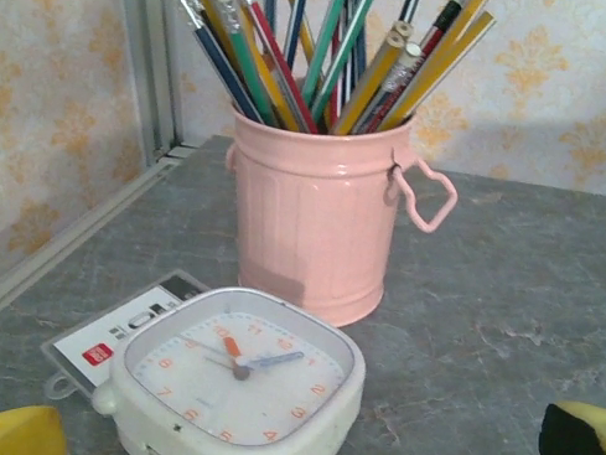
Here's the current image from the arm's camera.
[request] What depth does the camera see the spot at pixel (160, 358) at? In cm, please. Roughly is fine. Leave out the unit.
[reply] 20
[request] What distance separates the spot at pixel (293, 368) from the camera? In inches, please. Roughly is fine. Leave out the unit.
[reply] 8
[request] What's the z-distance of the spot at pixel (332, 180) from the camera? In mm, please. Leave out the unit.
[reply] 227
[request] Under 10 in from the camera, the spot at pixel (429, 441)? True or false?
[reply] True
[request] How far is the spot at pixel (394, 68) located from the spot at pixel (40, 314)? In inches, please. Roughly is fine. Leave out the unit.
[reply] 9
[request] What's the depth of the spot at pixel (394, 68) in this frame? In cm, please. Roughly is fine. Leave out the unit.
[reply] 18
